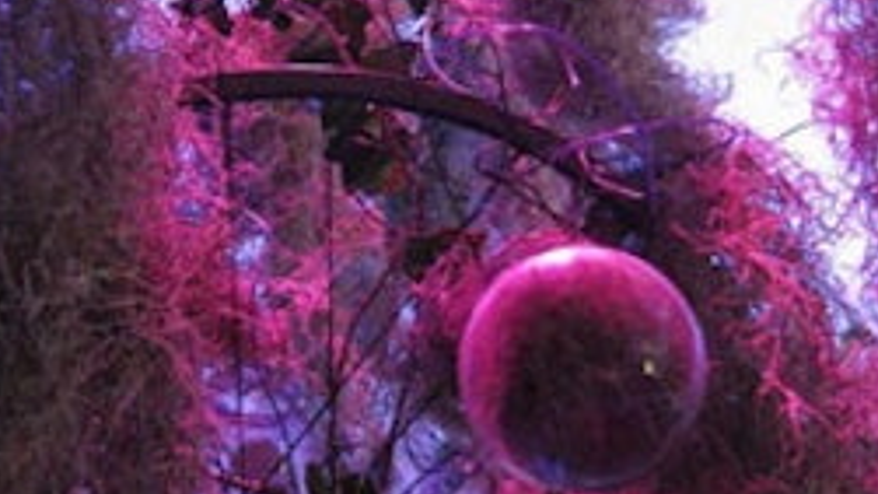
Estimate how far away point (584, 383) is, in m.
1.246
